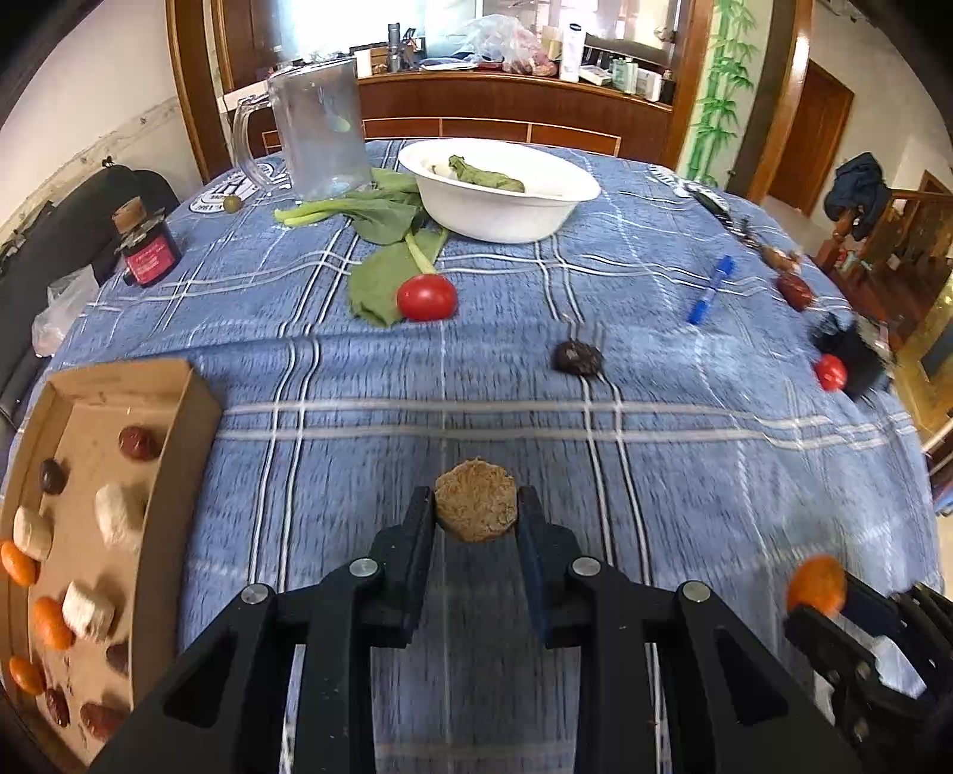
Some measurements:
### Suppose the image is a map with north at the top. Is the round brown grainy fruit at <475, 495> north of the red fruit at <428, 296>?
no

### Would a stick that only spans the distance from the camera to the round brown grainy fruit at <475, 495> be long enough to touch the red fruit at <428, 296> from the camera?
no

